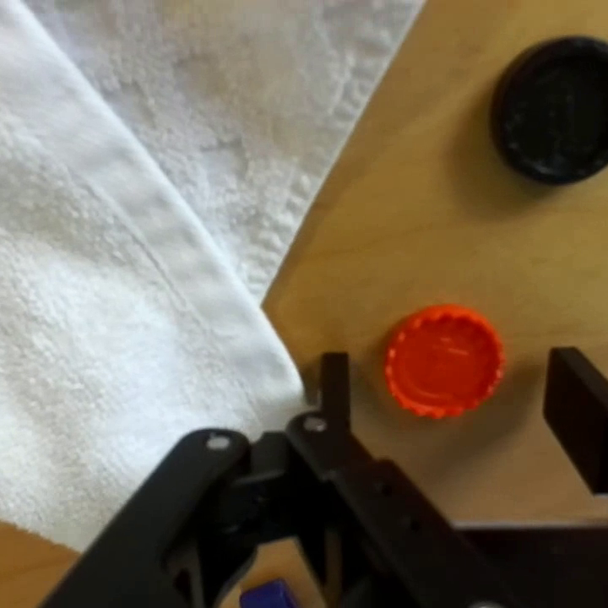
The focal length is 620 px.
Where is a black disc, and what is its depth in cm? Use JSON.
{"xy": [566, 111], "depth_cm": 13.4}
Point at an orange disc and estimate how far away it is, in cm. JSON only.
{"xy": [444, 362], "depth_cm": 16.2}
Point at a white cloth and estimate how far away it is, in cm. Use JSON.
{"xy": [51, 212], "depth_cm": 12.8}
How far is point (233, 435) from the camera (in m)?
0.12
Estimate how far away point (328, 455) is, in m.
0.11
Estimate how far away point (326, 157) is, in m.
0.13
